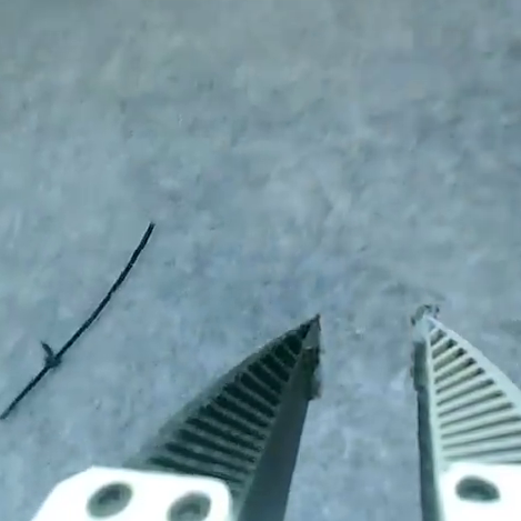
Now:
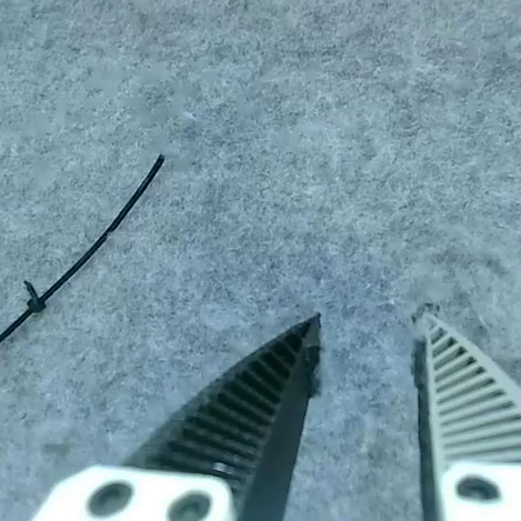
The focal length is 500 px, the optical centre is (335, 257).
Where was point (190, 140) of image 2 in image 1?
[175, 207]
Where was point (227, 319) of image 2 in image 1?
[222, 358]
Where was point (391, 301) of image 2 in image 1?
[358, 331]
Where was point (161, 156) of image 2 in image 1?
[152, 222]
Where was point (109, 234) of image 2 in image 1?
[113, 293]
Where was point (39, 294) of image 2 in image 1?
[55, 352]
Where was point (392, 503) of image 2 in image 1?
[374, 500]
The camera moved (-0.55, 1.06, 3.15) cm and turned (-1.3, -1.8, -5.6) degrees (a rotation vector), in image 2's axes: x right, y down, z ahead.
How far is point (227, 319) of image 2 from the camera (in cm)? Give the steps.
Match in image 1: (222, 358)
Lens distortion: small
Corrected for the turn = (222, 358) rotated by (1.3, 1.8, 5.6) degrees = (230, 335)
Shift in y = 335 − 319 = 16 px
Pixels from centre = 335 − 257 = 78 px
Depth = (focal length × move down − pixels from centre × move ahead) ÷ shift = (500 × 1.06 − 78 × 3.15) ÷ 16 = (530 − 245.7) ÷ 16 = 284.3 ÷ 16 = 17.8 cm
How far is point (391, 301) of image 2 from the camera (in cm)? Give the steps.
Match in image 1: (358, 331)
Lens distortion: small
Corrected for the turn = (358, 331) rotated by (1.3, 1.8, 5.6) degrees = (367, 322)
Shift in x = 367 − 391 = -24 px
Pixels from centre = 367 − 335 = 32 px
Depth = (focal length × move right − pixels from centre × move ahead) ÷ shift = (500 × (-0.55) − 32 × 3.15) ÷ (-24) = (-275 − 100.8) ÷ (-24) = -375.8 ÷ (-24) = 15.7 cm
